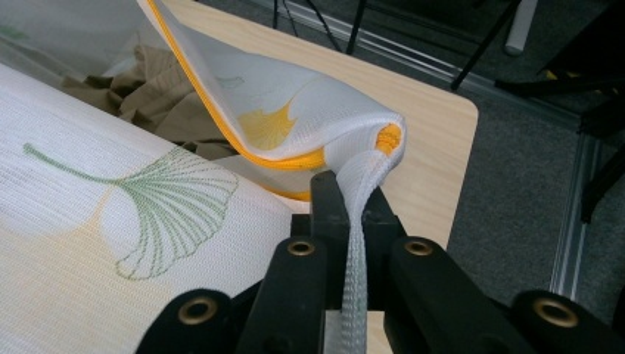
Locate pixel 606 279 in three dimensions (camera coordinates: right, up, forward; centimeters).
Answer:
(93.5, -32.7, 101.2)

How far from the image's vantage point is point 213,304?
0.188 ft

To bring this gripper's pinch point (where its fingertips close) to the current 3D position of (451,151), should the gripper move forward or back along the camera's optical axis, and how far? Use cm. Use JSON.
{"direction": "forward", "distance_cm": 33.2}

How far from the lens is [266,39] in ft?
1.58

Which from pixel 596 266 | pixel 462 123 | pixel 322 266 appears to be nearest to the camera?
pixel 322 266

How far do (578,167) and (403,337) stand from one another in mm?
1409

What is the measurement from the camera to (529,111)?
1.19 m

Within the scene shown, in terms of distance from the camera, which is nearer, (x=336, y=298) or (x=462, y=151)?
(x=336, y=298)

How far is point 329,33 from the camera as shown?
1.29 metres

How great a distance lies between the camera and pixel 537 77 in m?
1.24

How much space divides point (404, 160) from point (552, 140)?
40.99 inches

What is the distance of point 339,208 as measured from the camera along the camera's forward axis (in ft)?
0.28

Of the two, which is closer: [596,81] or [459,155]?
[459,155]

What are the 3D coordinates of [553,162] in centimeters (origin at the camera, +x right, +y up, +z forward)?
(85.7, 4.8, 112.8)

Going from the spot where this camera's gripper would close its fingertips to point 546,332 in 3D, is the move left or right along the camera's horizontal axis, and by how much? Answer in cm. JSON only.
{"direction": "right", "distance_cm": 2.8}

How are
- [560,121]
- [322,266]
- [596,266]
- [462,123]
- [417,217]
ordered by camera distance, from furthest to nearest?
[560,121]
[596,266]
[462,123]
[417,217]
[322,266]

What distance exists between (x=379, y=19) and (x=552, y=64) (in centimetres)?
67.3

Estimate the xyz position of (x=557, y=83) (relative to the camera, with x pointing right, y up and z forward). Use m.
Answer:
(0.861, 0.326, 1.112)

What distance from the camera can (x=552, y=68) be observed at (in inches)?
47.60

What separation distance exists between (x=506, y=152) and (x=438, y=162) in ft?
2.84

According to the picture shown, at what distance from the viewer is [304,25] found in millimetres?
1311

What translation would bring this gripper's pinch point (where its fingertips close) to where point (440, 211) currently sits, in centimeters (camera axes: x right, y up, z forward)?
(15.8, -3.9, 30.4)

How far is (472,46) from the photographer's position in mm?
1280

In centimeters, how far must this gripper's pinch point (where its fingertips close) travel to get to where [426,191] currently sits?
34.4

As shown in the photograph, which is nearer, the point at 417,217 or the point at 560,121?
the point at 417,217

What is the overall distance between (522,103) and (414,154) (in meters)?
1.03

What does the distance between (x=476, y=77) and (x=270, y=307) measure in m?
1.39
